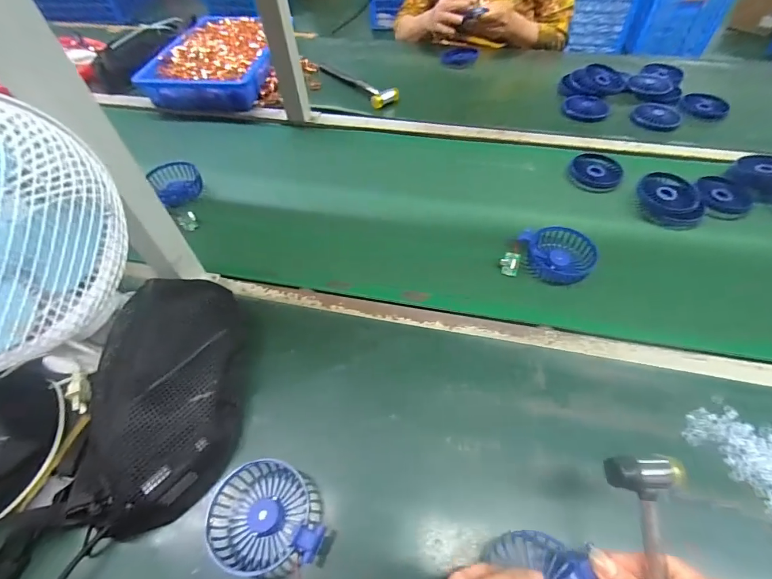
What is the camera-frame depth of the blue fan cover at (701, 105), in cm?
77.3
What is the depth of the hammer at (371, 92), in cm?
85.1
